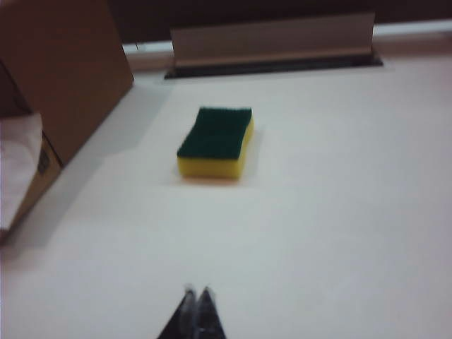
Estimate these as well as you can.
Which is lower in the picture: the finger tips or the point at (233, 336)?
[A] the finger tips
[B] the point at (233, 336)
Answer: [B]
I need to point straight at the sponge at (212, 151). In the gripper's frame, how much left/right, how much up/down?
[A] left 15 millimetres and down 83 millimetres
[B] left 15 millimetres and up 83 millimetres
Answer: [A]
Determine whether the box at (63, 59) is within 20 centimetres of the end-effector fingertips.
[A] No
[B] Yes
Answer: [A]
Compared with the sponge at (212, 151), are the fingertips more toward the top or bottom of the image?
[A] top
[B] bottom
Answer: [B]
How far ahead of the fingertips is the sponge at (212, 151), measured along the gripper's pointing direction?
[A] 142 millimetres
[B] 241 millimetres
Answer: [B]
